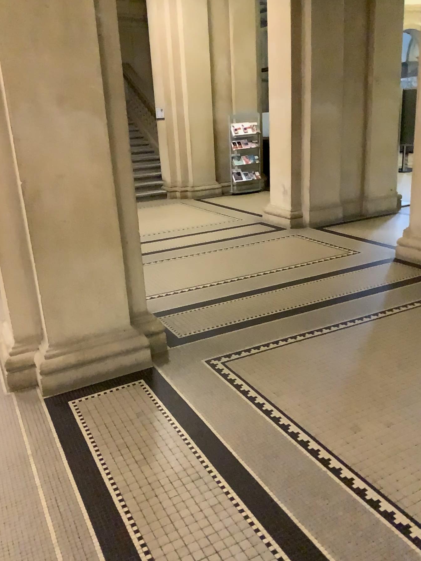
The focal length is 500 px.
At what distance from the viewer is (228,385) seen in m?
3.09

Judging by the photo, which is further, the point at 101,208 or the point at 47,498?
the point at 101,208

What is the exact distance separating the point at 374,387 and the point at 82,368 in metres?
1.78

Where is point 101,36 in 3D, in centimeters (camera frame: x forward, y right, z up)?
(293, -64, 144)

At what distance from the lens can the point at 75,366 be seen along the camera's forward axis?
315 centimetres

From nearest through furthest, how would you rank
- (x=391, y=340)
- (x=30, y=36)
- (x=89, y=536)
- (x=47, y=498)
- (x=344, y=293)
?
(x=89, y=536)
(x=47, y=498)
(x=30, y=36)
(x=391, y=340)
(x=344, y=293)

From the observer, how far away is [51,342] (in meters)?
3.19

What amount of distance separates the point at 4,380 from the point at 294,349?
1.94 metres

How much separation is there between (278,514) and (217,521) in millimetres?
252

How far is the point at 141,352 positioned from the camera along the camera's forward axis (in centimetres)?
331

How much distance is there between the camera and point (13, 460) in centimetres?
250

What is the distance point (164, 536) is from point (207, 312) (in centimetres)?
235

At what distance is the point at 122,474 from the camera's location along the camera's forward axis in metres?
2.34

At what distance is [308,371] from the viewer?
3192mm

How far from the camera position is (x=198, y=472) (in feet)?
7.68

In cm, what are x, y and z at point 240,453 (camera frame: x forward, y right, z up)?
(245, 15, -84)

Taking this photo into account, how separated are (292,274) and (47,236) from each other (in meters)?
2.72

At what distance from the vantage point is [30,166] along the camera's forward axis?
2.80m

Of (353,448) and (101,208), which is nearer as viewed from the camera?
(353,448)

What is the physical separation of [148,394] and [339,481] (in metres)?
1.26

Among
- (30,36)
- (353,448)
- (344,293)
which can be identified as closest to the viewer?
(353,448)

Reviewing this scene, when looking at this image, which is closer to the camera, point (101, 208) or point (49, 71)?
point (49, 71)

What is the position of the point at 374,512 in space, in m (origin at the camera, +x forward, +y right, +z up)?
(2.05, 0.67, -0.94)
